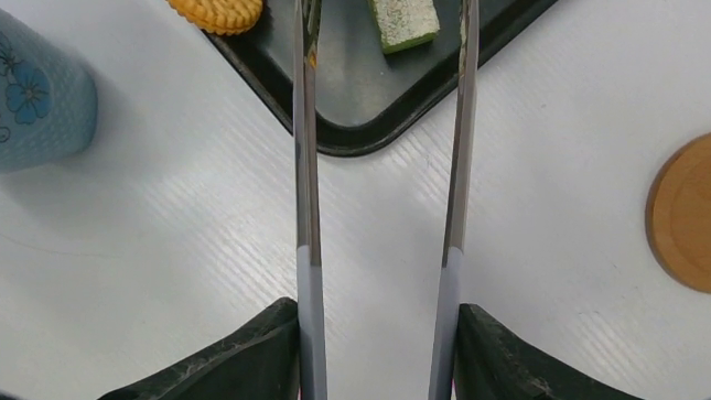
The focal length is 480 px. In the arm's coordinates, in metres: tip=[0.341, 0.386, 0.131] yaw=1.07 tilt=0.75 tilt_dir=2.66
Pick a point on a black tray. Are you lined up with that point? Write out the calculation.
Black tray: at (380, 90)
Where the gripper would land if it went straight down: (384, 255)
Error right in the image ~ -0.003 m
Error up in the image ~ 0.087 m
Image right, in the arm's axes = (cos(yaw), sin(yaw)) = (cos(1.07), sin(1.07)) = (0.480, 0.877)
Image up, in the arm's axes = (-sin(yaw), cos(yaw)) = (-0.877, 0.480)
Move = error right * image right + error up * image up = -0.003 * (0.480, 0.877) + 0.087 * (-0.877, 0.480) = (-0.078, 0.039) m
Goal = tip + move = (0.341, 0.386) + (-0.078, 0.039) = (0.263, 0.425) m
Length of the move = sqrt((-0.078)**2 + 0.039**2) = 0.087 m
Lined up (within 0.02 m)? 0.087 >= 0.02, so no
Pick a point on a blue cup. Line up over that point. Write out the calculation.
Blue cup: at (8, 90)
Where the gripper would land if it went straight down: (384, 255)
Error right in the image ~ -0.140 m
Error up in the image ~ 0.071 m
Image right, in the arm's axes = (cos(yaw), sin(yaw)) = (cos(1.07), sin(1.07)) = (0.480, 0.877)
Image up, in the arm's axes = (-sin(yaw), cos(yaw)) = (-0.877, 0.480)
Move = error right * image right + error up * image up = -0.140 * (0.480, 0.877) + 0.071 * (-0.877, 0.480) = (-0.129, -0.089) m
Goal = tip + move = (0.341, 0.386) + (-0.129, -0.089) = (0.212, 0.297) m
Length of the move = sqrt((-0.129)**2 + (-0.089)**2) = 0.157 m
Lined up to begin with (within 0.02 m)? 0.157 >= 0.02, so no
